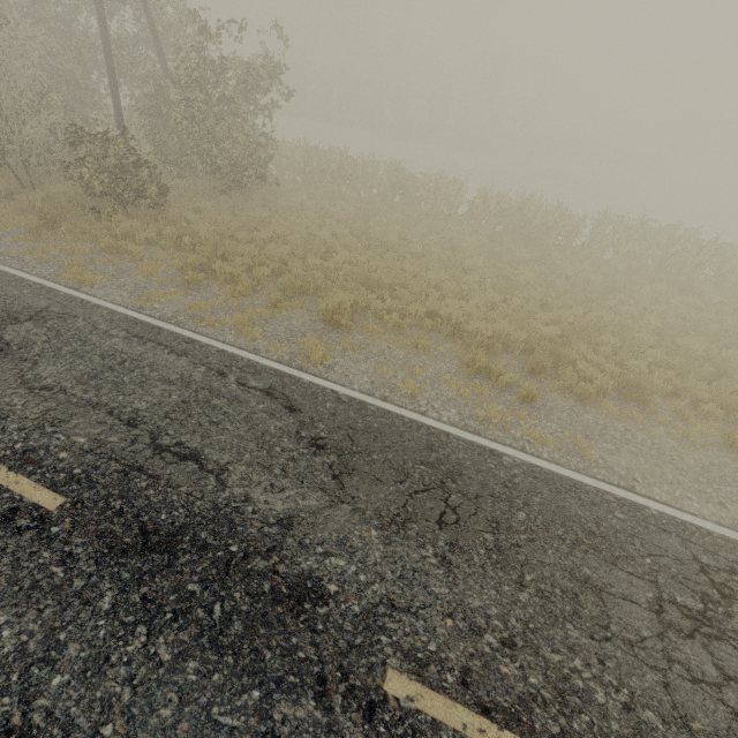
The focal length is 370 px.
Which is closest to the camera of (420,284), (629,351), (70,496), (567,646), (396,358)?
(567,646)

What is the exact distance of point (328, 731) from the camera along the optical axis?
123 inches

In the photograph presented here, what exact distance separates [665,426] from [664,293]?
697 centimetres

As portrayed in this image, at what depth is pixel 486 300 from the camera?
1037cm

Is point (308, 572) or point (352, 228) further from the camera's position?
point (352, 228)

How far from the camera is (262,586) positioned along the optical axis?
12.9 ft

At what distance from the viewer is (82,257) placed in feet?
31.8

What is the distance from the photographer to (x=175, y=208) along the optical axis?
13234 mm

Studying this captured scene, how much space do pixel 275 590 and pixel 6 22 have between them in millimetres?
18864

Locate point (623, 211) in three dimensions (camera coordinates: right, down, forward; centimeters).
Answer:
(1848, -1144, 2681)

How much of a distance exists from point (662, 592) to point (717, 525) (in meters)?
1.95

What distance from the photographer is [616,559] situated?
188 inches

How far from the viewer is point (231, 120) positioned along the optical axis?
13188mm

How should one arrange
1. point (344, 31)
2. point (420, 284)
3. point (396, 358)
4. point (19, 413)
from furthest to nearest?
point (344, 31) → point (420, 284) → point (396, 358) → point (19, 413)

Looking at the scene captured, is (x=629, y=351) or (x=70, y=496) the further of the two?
(x=629, y=351)

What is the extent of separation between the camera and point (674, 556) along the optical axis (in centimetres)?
494

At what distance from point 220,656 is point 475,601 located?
2.65m

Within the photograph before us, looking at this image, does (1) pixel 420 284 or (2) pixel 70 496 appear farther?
(1) pixel 420 284

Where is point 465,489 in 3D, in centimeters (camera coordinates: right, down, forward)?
(139, 174, 532)

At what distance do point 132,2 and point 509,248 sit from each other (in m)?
18.1

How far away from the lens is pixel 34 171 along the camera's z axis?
1317cm

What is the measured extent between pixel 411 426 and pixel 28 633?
500 centimetres

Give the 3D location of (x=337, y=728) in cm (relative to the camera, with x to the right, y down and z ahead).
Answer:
(-27, 307, 316)
